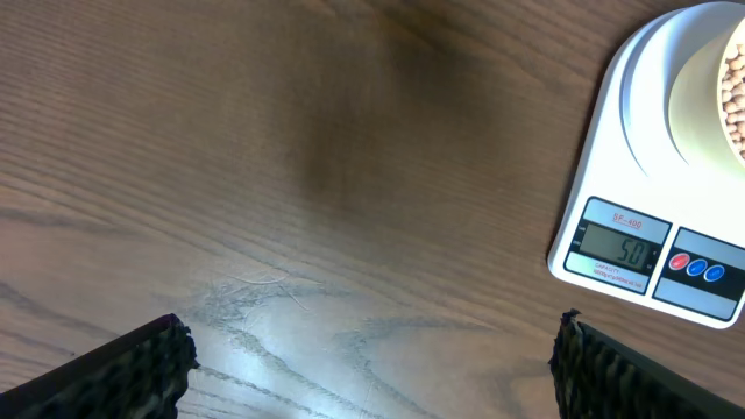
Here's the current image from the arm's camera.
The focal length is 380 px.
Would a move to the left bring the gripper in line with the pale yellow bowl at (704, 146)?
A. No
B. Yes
A. No
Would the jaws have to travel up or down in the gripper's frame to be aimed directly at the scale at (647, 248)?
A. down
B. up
A. down
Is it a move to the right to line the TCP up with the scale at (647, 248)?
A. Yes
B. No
A. Yes
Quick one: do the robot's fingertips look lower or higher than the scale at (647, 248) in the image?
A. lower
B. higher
A. lower
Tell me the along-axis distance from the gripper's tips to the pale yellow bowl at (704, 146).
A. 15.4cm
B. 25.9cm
A. 15.4cm
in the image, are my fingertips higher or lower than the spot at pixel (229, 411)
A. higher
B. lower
A. higher
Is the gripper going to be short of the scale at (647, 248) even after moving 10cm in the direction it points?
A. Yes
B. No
A. Yes
